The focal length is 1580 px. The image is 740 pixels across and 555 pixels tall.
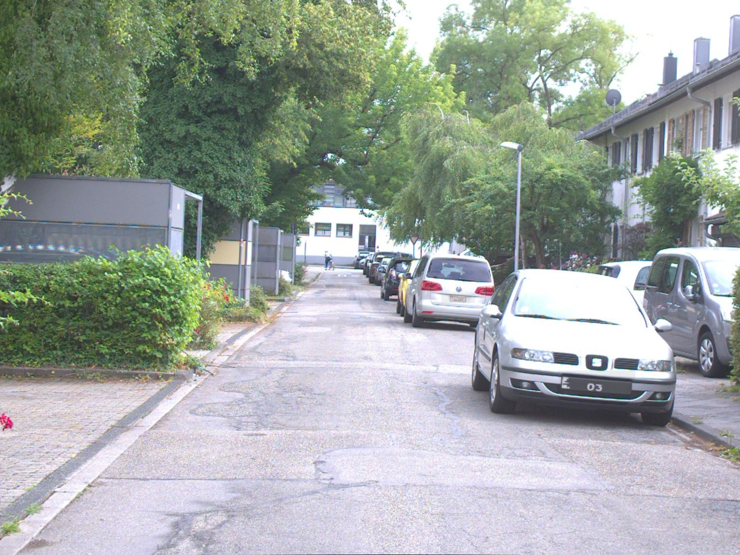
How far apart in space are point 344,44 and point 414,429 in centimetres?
1987

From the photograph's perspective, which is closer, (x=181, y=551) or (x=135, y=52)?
(x=181, y=551)

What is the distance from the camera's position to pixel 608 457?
12.4 metres

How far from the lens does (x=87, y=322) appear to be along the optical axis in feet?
59.9

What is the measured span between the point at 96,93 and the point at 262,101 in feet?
48.9

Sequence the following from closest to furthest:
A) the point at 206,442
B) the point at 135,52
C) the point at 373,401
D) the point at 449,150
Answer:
the point at 206,442 → the point at 373,401 → the point at 135,52 → the point at 449,150

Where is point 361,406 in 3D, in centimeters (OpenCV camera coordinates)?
(-8, 126, 1556)

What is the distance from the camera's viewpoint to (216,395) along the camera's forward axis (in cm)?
1669

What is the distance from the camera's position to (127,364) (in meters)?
18.3

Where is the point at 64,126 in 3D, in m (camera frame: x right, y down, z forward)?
(-3.64, -1.79, 18.94)

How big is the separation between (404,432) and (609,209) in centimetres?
3306

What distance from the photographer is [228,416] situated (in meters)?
14.6

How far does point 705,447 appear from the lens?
1371cm

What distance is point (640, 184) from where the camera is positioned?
49362 millimetres

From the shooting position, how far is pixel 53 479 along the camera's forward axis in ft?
34.0

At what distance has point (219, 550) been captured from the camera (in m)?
8.13

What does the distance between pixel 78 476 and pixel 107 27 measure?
8162mm

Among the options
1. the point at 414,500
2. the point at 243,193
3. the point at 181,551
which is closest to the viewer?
the point at 181,551

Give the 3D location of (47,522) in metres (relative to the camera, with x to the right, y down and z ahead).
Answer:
(-1.82, 1.37, 8.94)

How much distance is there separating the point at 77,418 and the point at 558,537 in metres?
6.53

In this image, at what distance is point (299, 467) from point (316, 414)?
353 centimetres

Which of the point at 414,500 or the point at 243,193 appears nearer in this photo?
the point at 414,500

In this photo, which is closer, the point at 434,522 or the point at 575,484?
the point at 434,522
